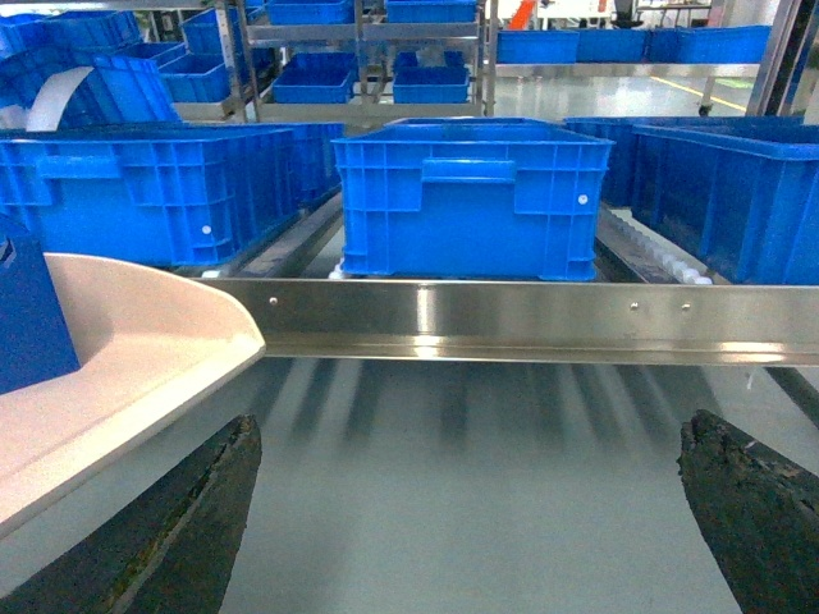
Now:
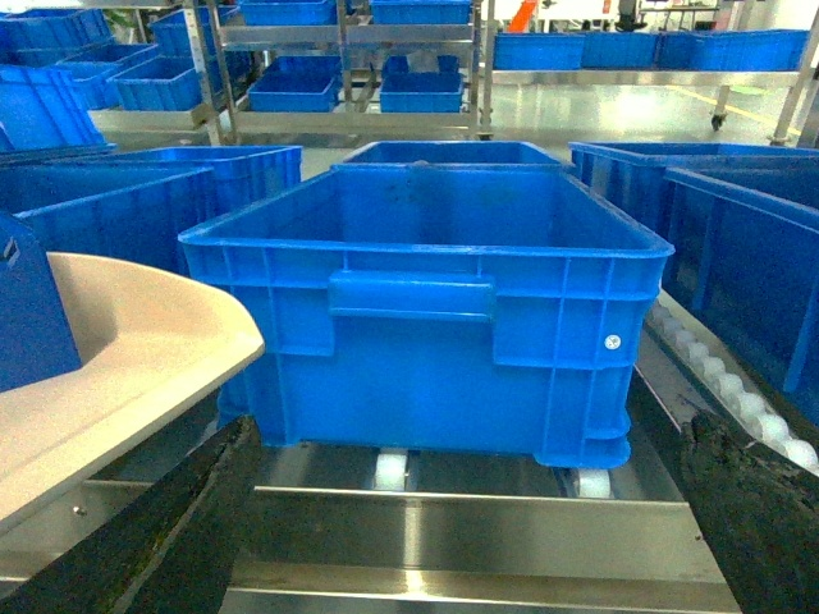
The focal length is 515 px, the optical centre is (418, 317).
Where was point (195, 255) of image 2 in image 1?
[337, 150]
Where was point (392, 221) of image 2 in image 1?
hidden
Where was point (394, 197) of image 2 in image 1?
hidden
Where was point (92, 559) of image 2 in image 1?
on the gripper
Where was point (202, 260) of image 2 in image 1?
[341, 154]
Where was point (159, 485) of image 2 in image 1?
on the gripper
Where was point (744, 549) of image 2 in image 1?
on the gripper
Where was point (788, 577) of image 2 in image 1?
on the gripper
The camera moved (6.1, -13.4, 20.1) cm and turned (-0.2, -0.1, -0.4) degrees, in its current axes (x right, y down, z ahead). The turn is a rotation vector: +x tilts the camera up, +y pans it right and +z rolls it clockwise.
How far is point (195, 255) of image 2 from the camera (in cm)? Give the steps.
Match in image 1: (337, 150)
Lens distortion: small
With the camera's turn undone = (337, 150) rotated by (0.2, 0.1, 0.4) degrees = (339, 147)
Disparity in x = 339 − 195 = 144 px
Pixels from centre = 339 − 418 = -79 px
Depth = (focal length × move right − pixels from centre × move ahead) / disparity = (515 × 6.1 − (-79) × 20.1) / 144 = (3141.5 − (-1587.9)) / 144 = 4729.4 / 144 = 32.8 cm
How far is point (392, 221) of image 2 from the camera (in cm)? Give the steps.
Match in image 1: hidden, so can't triangulate
Estimated depth ≈ 73.8 cm
